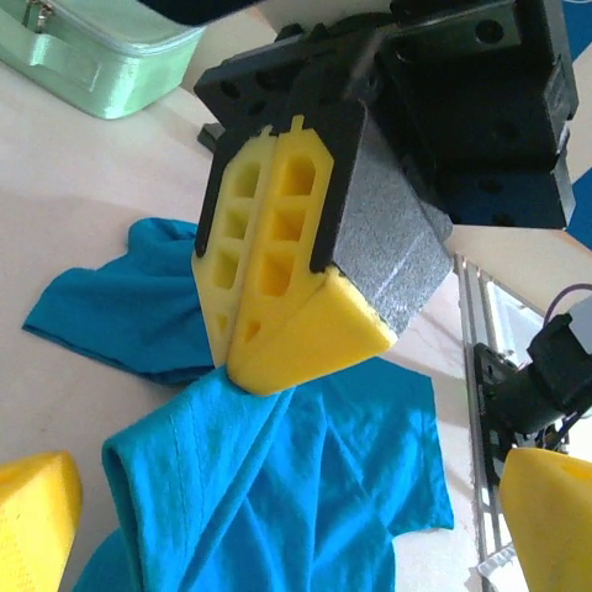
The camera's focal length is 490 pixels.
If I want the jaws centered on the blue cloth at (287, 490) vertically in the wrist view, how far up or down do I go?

Down by 18.2 cm.

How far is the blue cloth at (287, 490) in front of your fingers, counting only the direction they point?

16.3 cm.

